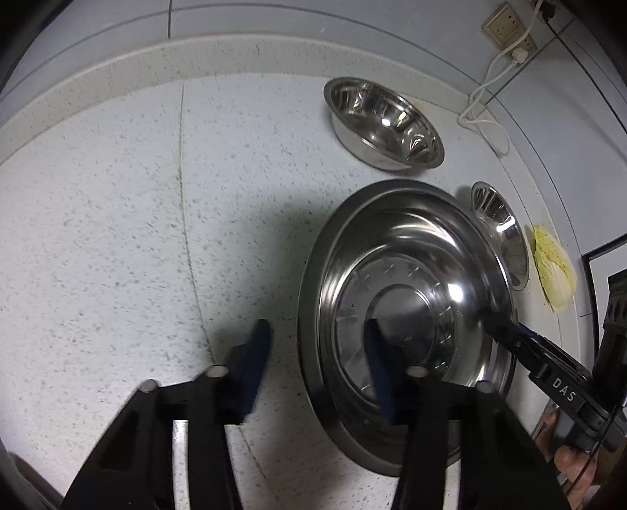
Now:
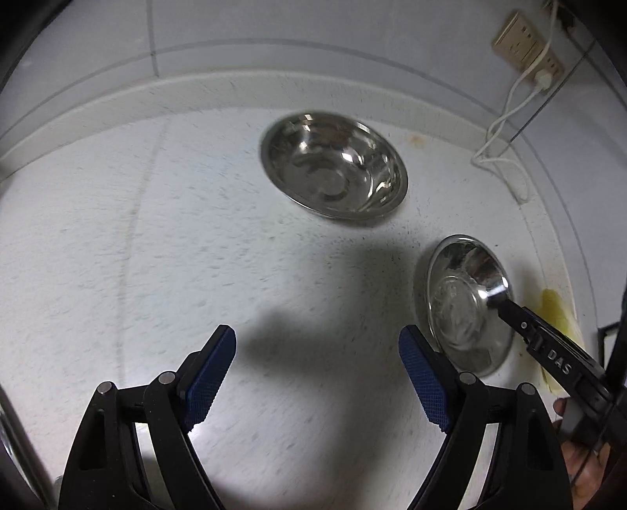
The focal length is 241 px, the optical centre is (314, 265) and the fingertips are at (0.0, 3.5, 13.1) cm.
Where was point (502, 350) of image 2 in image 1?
[523, 272]
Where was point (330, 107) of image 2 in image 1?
[347, 74]
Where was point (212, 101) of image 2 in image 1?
[231, 66]
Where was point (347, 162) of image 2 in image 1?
[384, 126]
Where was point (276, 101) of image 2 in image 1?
[300, 67]
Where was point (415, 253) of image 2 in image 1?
[451, 198]
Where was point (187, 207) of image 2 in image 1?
[249, 165]
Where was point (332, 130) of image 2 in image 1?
[375, 97]
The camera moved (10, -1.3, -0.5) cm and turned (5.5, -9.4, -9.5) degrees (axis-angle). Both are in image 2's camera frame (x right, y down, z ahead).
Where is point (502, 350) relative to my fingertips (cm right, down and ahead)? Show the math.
Match in image 1: (523, 272)
Lens distortion: too large to triangulate
Depth: about 16.9 cm
Right of the camera: about 18.2 cm
Down from the camera: about 8.2 cm
From the fingertips = (right, down, depth) - fingertips = (18.2, 8.2, 16.9) - (0.0, 3.5, 13.1) = (18.2, 4.7, 3.8) cm
Would the fingertips close on that exact spot? no
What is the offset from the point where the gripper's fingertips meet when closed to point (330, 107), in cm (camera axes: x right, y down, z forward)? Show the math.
Match in image 1: (347, 74)
Lens distortion: too large to triangulate
Depth: about 24.9 cm
Right of the camera: about 1.9 cm
Down from the camera: about -19.4 cm
From the fingertips = (right, down, depth) - fingertips = (1.9, -19.4, 24.9) - (0.0, 3.5, 13.1) = (1.9, -22.9, 11.8) cm
Would the fingertips close on that exact spot? no
